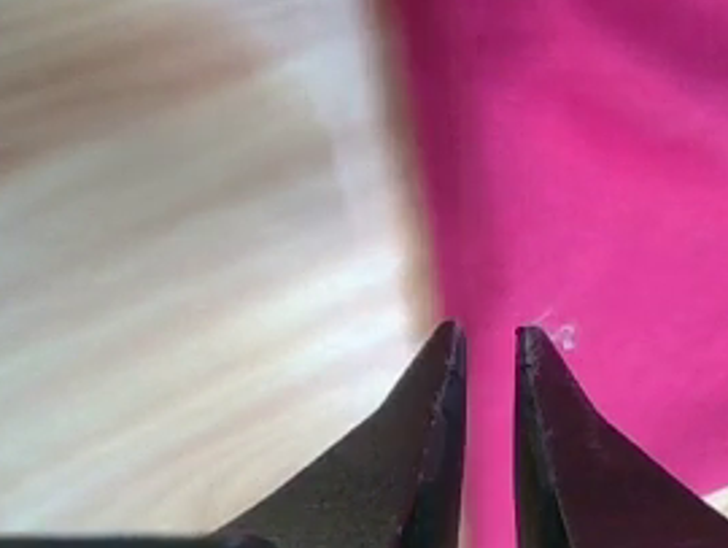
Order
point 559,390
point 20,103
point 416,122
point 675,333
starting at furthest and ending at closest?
point 675,333 → point 416,122 → point 20,103 → point 559,390

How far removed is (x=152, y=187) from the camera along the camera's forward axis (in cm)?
15.5

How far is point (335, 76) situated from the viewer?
157mm

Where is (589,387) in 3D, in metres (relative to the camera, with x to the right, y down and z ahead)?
(0.045, 0.023, 0.210)

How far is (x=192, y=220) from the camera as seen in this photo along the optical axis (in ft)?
0.529

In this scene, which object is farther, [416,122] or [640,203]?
[640,203]

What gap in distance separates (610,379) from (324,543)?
0.472ft

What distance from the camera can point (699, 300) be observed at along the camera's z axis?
210 millimetres

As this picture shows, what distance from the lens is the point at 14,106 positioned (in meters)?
0.141

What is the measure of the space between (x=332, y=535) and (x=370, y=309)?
0.107m

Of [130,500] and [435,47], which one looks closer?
[435,47]

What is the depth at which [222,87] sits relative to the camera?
0.151 meters

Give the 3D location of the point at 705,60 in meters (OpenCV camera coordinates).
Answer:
(0.058, -0.036, 0.173)

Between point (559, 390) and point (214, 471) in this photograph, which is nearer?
point (559, 390)

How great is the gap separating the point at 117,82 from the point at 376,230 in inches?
2.01

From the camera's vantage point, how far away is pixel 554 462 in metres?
0.095

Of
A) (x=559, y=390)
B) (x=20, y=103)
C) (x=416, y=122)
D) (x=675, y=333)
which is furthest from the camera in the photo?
(x=675, y=333)

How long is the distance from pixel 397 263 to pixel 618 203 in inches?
1.63

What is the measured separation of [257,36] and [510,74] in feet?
0.128

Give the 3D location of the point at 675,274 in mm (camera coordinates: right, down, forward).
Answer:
(62, 0, 203)

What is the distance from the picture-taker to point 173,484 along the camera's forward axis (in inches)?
7.47

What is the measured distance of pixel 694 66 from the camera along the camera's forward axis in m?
0.173

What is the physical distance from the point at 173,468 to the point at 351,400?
0.033 meters
